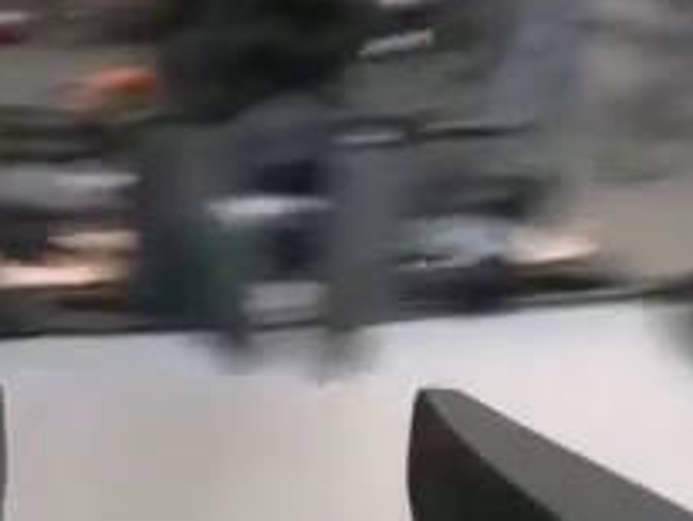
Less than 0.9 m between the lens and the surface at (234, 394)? Yes.
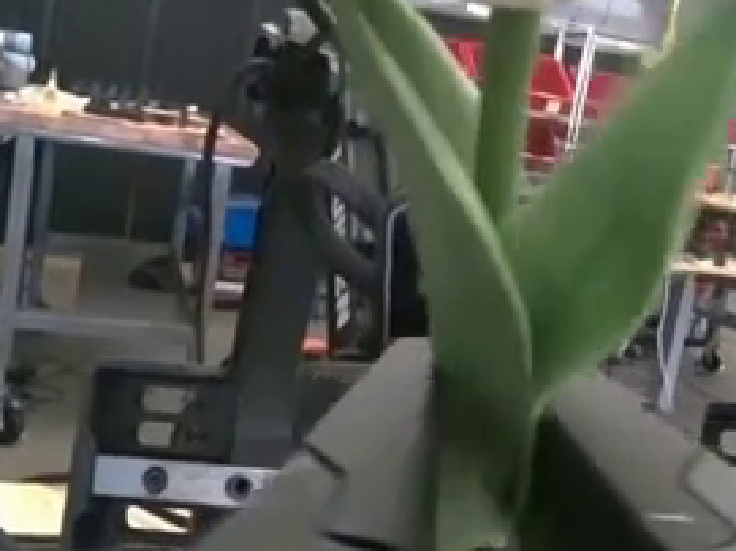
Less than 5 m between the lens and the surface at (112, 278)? Yes.
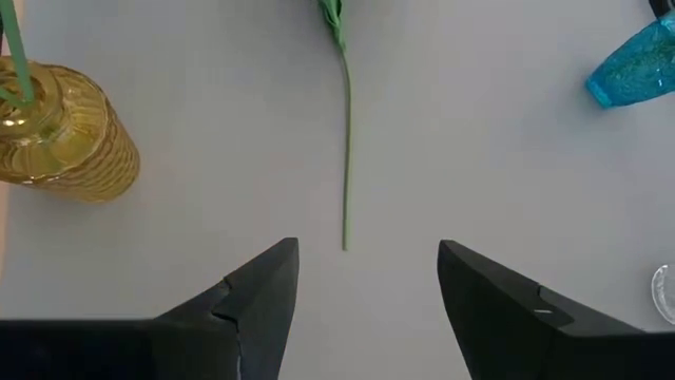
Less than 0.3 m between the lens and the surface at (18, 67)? Yes.
